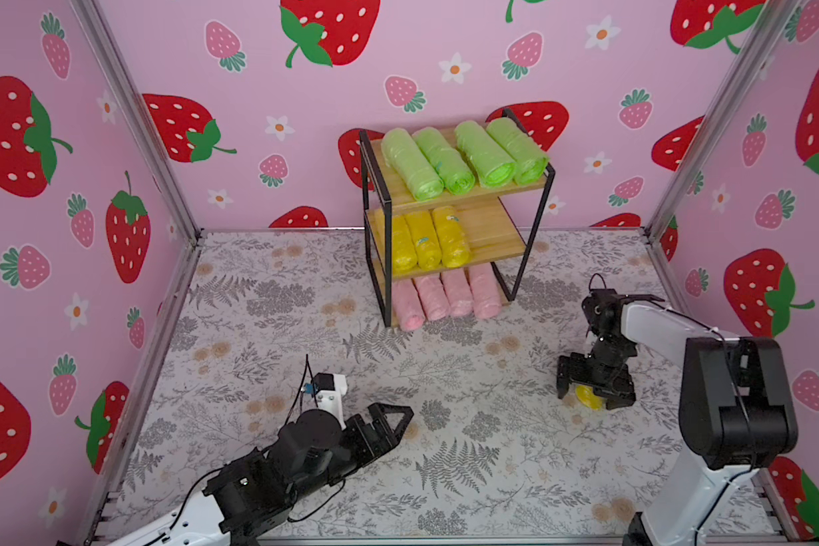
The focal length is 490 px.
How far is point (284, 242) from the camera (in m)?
1.214
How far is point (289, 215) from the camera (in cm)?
123.8
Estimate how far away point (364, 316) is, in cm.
107.1
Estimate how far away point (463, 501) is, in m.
0.829
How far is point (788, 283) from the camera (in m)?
0.838
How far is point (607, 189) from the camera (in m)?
1.173
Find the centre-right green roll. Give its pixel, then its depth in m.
(529, 164), 0.803 m
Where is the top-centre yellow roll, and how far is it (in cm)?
(428, 248), 90.2 cm
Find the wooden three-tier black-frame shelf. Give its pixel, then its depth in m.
(502, 219), 1.029 m
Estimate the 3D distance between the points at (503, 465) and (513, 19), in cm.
80.4
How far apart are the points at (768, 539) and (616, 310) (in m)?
0.490
